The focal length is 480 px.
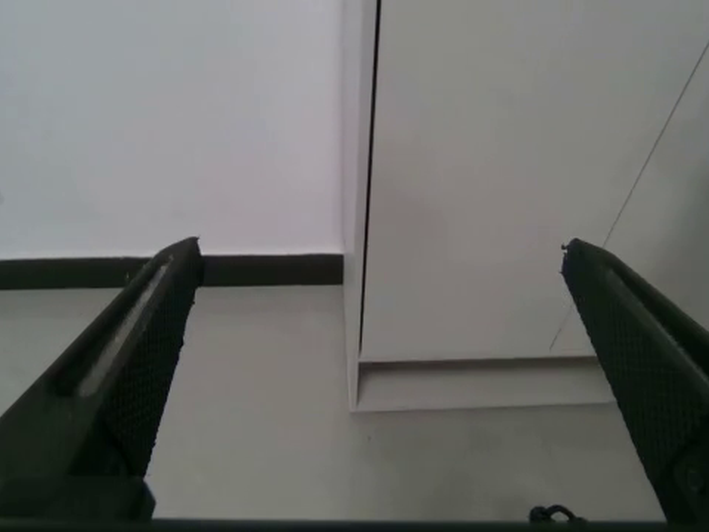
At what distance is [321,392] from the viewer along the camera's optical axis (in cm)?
66.0

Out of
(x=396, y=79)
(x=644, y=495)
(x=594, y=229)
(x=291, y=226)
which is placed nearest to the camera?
(x=396, y=79)

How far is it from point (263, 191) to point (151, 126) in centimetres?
16.6

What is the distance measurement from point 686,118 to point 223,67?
1.549ft

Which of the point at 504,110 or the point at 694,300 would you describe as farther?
the point at 694,300

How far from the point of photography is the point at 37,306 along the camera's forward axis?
2.447ft

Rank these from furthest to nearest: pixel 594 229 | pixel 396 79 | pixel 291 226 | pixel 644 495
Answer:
pixel 291 226 > pixel 644 495 > pixel 594 229 > pixel 396 79

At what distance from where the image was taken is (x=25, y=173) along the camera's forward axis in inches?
25.18

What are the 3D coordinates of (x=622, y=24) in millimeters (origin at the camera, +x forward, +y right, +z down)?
(325, 180, -162)

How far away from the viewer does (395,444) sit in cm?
61.2

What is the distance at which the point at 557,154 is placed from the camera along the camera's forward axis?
38.6cm

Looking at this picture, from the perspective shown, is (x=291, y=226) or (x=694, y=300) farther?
(x=291, y=226)

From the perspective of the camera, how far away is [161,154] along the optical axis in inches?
25.02

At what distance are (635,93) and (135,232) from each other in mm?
648

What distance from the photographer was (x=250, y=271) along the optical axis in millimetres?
768

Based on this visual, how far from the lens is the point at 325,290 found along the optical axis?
30.97 inches

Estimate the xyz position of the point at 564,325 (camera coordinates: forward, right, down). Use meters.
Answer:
(0.534, 0.232, 0.067)

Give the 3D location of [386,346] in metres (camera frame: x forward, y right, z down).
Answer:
(0.535, 0.034, 0.090)

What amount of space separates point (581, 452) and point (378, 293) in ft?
1.20

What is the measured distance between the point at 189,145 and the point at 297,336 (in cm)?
30.9

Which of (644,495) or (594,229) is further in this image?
(644,495)

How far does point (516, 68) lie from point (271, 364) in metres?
0.51

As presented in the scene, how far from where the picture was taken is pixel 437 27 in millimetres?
314
